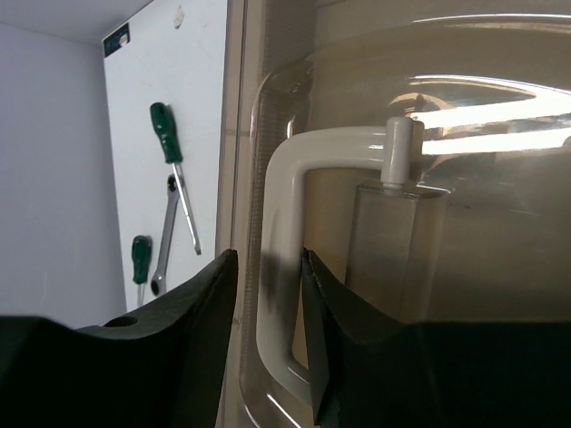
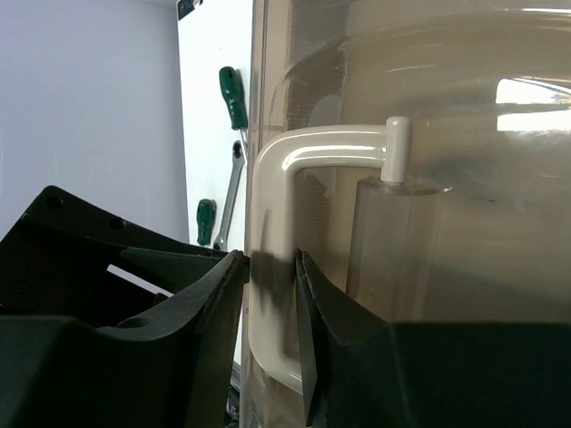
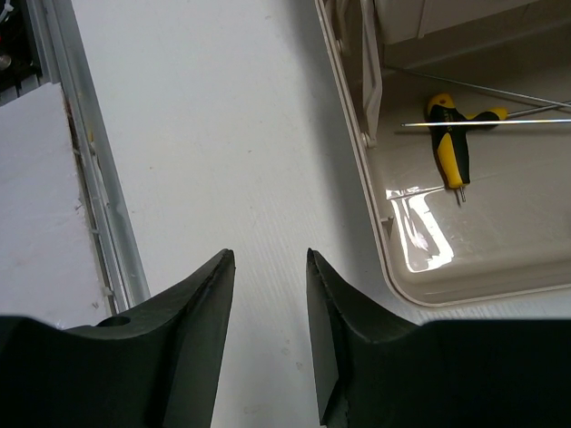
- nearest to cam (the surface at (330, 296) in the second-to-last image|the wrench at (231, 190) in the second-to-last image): the surface at (330, 296) in the second-to-last image
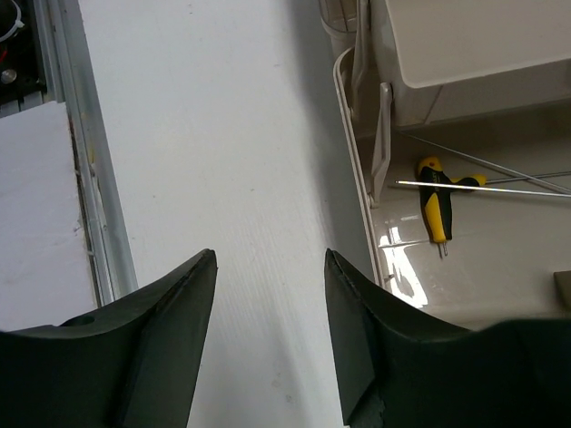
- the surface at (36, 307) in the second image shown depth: 6.8 inches
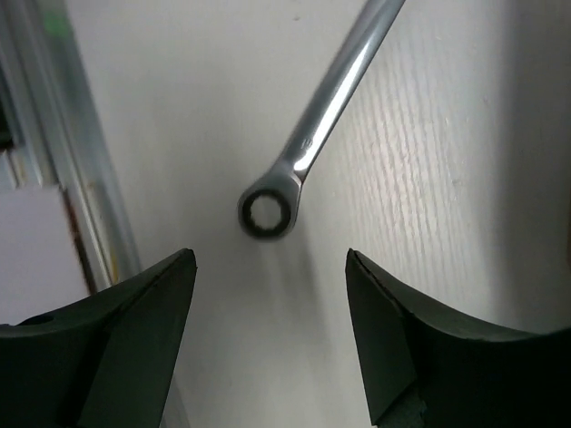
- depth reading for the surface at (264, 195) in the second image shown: 5.6 inches
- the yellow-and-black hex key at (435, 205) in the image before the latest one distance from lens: 12.2 inches
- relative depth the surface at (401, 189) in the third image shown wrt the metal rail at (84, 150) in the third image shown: -3.5 inches
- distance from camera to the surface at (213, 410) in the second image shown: 3.4 inches
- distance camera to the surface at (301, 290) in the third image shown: 11.5 inches
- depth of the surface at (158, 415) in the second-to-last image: 3.3 inches
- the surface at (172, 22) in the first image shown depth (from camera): 21.6 inches
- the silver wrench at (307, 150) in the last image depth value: 8.3 inches
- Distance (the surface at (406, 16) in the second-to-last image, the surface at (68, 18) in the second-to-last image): 17.8 inches
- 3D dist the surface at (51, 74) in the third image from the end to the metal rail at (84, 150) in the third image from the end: 4.5 inches
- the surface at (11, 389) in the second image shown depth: 1.2 inches
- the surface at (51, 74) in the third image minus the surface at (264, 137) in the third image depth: 3.1 inches
